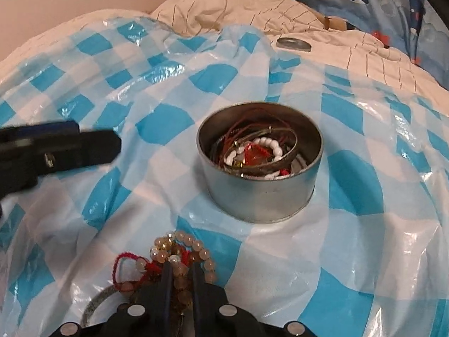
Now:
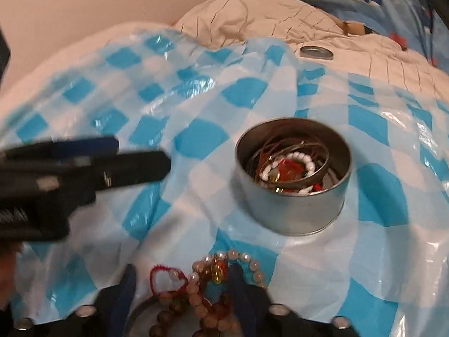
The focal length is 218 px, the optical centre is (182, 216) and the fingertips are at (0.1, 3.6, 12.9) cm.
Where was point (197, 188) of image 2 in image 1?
[158, 174]
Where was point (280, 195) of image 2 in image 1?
[244, 180]
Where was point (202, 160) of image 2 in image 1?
[165, 145]
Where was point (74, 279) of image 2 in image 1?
[33, 270]
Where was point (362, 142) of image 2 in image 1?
[335, 129]
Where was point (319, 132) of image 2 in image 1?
[289, 117]
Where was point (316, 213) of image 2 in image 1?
[283, 199]
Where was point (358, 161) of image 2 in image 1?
[329, 147]
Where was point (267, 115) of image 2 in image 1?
[235, 100]
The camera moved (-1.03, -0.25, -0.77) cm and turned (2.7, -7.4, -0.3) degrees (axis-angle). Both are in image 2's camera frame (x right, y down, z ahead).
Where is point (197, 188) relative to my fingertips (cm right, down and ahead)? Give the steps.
Match in image 1: (158, 174)
Lens distortion: too large to triangulate
Depth by eye ≈ 20.0 cm
Right of the camera = (x − centre x) × depth / focal length = (197 − 182) × 20.0 / 218 = 1.4 cm
Down from the camera = (y − centre y) × depth / focal length = (188 − 216) × 20.0 / 218 = -2.6 cm
Offset = (right, down, depth) − fingertips = (1.4, -2.6, 20.0) − (0.1, 3.6, 12.9) = (1.3, -6.2, 7.1) cm
Between the fingers? no
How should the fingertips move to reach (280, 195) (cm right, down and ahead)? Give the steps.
Match in image 1: (244, 180)
Lens distortion: small
Without the rotation = (244, 180) rotated by (-2.7, 7.4, 0.3) degrees = (275, 189)
Parallax in y = 189 − 195 = -6 px, too small to triangulate
Depth by eye ≈ 12.9 cm
Right of the camera ≈ 6.3 cm
Down from the camera ≈ -1.3 cm
Offset = (right, down, depth) − fingertips = (6.3, -1.3, 12.9) − (0.1, 3.6, 12.9) = (6.2, -4.9, 0.0) cm
Between the fingers? no
